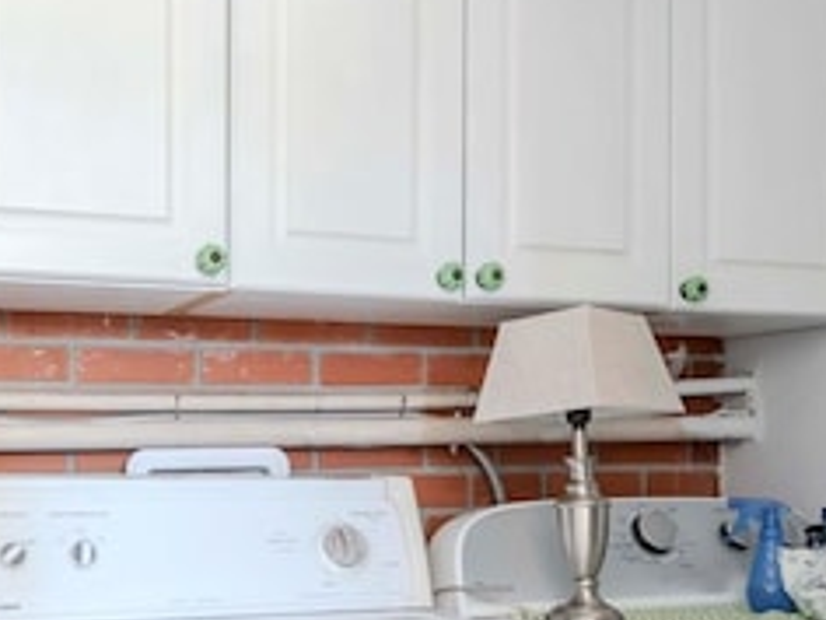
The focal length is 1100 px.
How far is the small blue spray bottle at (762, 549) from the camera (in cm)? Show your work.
Edge pixels: (759, 499), (767, 613)
Physical span ≈ 18.6 cm
Span in pixels = √((767 - 759)² + (613 - 499)²) = 114 px
Distance from the camera = focal length · physical span / span in pixels = 1100 · 18.6 / 114 = 179.5 cm
